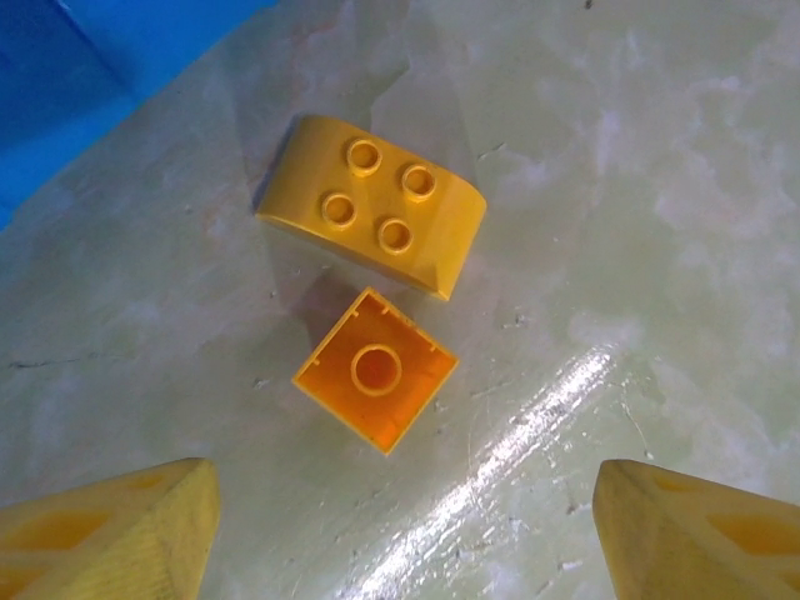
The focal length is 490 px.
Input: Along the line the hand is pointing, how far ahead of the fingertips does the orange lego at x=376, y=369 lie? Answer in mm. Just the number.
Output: 35
